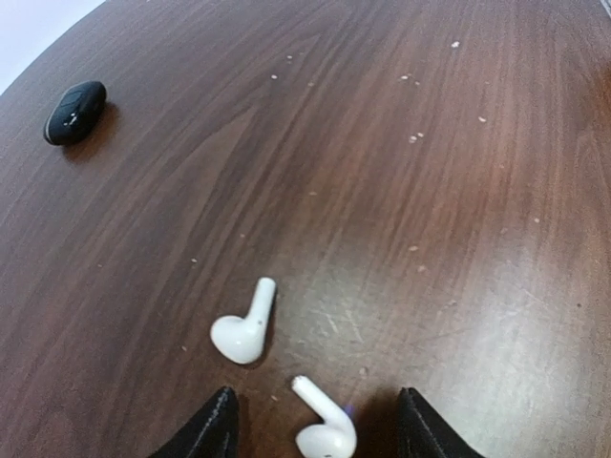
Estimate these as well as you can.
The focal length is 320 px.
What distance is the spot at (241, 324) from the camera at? 10.1 cm
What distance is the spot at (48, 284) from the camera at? 12.8 cm
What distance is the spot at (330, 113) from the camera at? 15.4 cm
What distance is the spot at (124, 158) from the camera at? 15.8 cm
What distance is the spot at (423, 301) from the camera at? 10.9 cm
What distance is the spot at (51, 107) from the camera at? 20.8 cm
